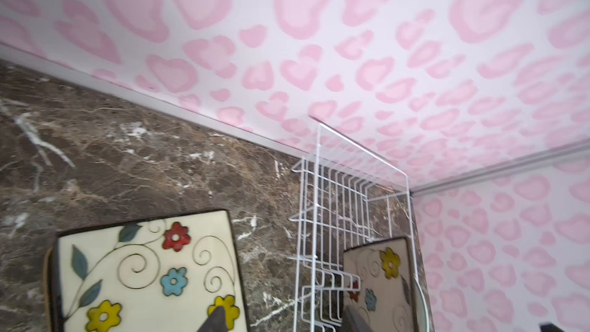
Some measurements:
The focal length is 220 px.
Looking down the gripper's axis, the fingertips are behind the square flowered plate at (x=140, y=279) by 0.142m.
Centering the tool tip on the square flowered plate at (x=140, y=279) calls for a sideways translation of 0.185m to the left.
